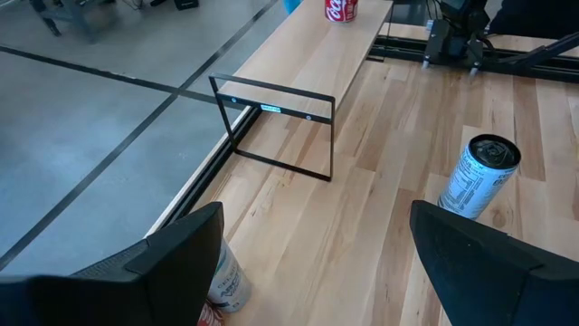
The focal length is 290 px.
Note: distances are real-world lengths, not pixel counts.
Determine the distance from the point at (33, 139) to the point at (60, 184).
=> ~0.57 m
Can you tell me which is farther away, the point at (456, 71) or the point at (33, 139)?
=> The point at (33, 139)
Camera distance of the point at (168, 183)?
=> ~1.63 m
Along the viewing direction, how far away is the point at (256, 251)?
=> ~0.45 m
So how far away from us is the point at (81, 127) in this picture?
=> ~2.00 m
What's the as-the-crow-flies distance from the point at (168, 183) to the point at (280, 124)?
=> ~1.22 m
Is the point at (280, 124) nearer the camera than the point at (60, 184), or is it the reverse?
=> The point at (280, 124)
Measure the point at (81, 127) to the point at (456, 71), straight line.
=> ~2.26 m
